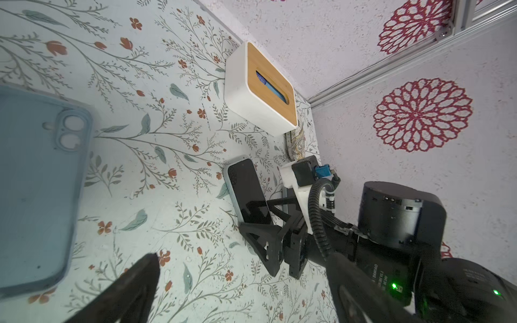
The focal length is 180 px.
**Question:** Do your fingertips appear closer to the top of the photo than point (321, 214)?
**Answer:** No.

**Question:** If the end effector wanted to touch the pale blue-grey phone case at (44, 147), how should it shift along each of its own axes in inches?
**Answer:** Left 6.9 in, up 1.0 in, forward 3.3 in.

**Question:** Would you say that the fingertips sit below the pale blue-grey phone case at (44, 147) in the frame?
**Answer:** Yes.

